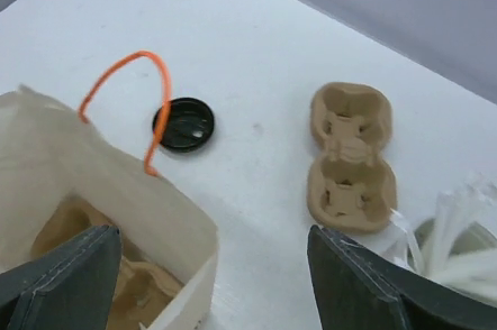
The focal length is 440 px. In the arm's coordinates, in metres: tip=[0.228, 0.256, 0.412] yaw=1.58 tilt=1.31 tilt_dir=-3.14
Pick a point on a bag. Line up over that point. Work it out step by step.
Bag: pixel (39, 171)
Where the gripper would land: (204, 304)
Offset right in the image ≈ -0.167 m
Offset up in the image ≈ 0.127 m
Image right, in the arm's axes = (cos(yaw), sin(yaw)) = (cos(1.58), sin(1.58)) = (-0.009, 1.000)
Image up, in the arm's axes = (-sin(yaw), cos(yaw)) = (-1.000, -0.009)
Move = offset right * image right + offset up * image up = -0.167 * (-0.009, 1.000) + 0.127 * (-1.000, -0.009) = (-0.125, -0.168) m
Goal = tip + move = (0.228, 0.256) + (-0.125, -0.168) = (0.103, 0.088) m
Distance to move = sqrt((-0.125)^2 + (-0.168)^2) = 0.209 m
Already lined up (within 0.02 m)? 0.209 >= 0.02, so no
